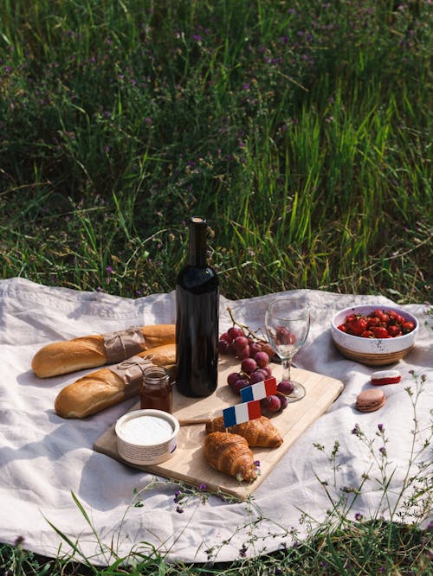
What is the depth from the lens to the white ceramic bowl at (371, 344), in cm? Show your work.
Opposite edges: (330, 329), (418, 329)
True size parallel to the image plane ≈ 37.9 cm
Apparent size = 418 - 330 = 88 px
Focal length ≈ 750 px
Depth = focal length * true size / apparent size = 750 * 37.9 / 88 = 323.0 cm
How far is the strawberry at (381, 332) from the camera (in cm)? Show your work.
Opposite edges: (372, 332), (388, 332)
True size parallel to the image plane ≈ 6.8 cm
Apparent size = 388 - 372 = 16 px
Depth = focal length * true size / apparent size = 750 * 6.8 / 16 = 318.8 cm
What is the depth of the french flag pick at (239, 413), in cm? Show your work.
Opposite edges: (222, 419), (260, 407)
True size parallel to the image plane ≈ 13.6 cm
Apparent size = sqrt((260 - 222)^2 + (419 - 407)^2) = 40 px
Depth = focal length * true size / apparent size = 750 * 13.6 / 40 = 255.0 cm
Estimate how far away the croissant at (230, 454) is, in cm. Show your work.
Opposite edges: (204, 442), (258, 467)
True size parallel to the image plane ≈ 19.9 cm
Apparent size = sqrt((258 - 204)^2 + (467 - 442)^2) = 60 px
Depth = focal length * true size / apparent size = 750 * 19.9 / 60 = 248.7 cm
